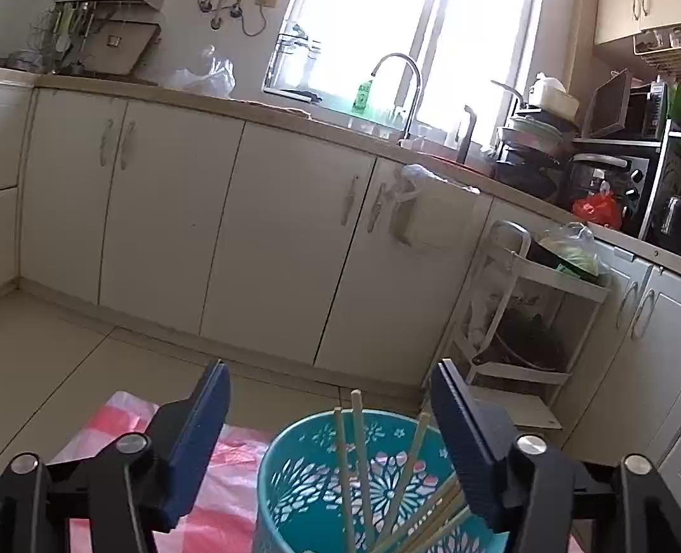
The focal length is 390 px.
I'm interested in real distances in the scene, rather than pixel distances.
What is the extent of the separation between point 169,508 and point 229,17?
173.6 centimetres

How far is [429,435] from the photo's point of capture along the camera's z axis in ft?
0.729

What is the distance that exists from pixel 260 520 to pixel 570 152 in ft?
5.427

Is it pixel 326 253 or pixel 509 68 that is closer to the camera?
pixel 326 253

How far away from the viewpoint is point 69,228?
102.7cm

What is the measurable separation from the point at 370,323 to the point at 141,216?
760 millimetres

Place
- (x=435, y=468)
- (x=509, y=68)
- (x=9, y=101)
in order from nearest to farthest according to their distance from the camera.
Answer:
1. (x=435, y=468)
2. (x=9, y=101)
3. (x=509, y=68)

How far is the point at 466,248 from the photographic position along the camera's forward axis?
112.5cm

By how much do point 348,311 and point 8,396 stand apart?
100.5 centimetres

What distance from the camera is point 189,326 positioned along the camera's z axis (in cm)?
116.4

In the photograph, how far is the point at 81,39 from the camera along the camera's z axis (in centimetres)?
113.6

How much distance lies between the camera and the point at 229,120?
3.201 ft

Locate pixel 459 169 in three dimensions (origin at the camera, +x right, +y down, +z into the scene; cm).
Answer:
(34.0, -30.3, 104.7)

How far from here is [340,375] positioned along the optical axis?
124.4 centimetres

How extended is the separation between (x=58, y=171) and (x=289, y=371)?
0.997m

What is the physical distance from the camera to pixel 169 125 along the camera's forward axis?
963mm

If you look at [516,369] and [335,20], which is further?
[335,20]

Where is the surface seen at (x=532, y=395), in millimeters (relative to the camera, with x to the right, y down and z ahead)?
(589, 364, 1057)

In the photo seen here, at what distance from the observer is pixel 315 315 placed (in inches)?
46.01

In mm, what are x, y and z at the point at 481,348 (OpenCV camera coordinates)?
(363, 187, 954)

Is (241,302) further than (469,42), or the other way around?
(469,42)

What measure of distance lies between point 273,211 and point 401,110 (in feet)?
2.771

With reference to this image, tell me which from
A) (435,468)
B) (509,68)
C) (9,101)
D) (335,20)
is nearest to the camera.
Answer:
(435,468)
